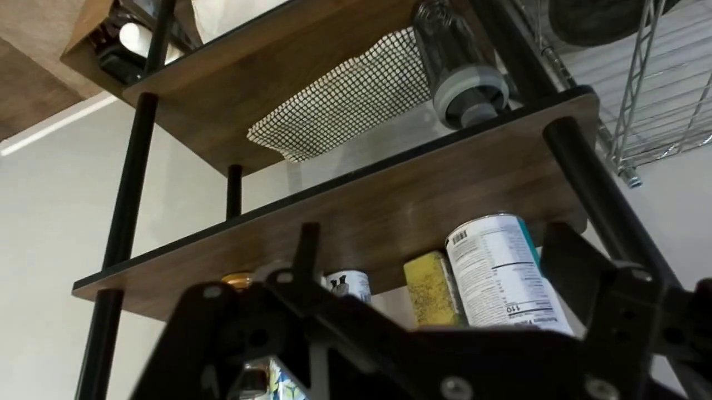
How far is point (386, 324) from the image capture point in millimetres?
89

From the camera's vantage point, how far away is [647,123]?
0.657 metres

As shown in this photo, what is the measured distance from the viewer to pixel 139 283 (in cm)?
48.5

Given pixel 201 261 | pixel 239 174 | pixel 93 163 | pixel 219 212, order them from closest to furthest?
pixel 201 261
pixel 239 174
pixel 219 212
pixel 93 163

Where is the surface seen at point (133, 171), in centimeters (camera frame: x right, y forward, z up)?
(-33.2, 60.2, 4.4)

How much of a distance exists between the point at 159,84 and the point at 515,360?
75.3cm

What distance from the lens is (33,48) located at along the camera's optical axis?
1388 mm

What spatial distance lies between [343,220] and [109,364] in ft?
1.008

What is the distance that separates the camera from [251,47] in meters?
0.668

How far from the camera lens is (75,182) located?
4.403ft

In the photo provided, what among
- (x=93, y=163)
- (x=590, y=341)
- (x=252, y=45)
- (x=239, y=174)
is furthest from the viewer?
(x=93, y=163)

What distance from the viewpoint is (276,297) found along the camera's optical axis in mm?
108

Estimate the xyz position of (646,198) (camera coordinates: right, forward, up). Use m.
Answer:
(0.436, 0.618, 0.003)

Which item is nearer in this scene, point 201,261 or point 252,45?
point 201,261

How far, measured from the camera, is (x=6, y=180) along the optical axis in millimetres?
1519

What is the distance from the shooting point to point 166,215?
106.8cm

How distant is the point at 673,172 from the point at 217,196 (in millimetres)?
926

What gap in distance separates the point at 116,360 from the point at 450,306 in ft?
2.663

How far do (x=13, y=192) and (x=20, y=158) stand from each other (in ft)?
0.622

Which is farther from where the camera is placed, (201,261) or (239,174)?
(239,174)

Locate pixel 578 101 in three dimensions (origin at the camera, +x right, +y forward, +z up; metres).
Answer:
(0.180, 0.334, 0.081)

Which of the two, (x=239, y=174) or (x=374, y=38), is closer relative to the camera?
(x=374, y=38)

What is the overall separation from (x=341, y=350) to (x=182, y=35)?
109.6cm
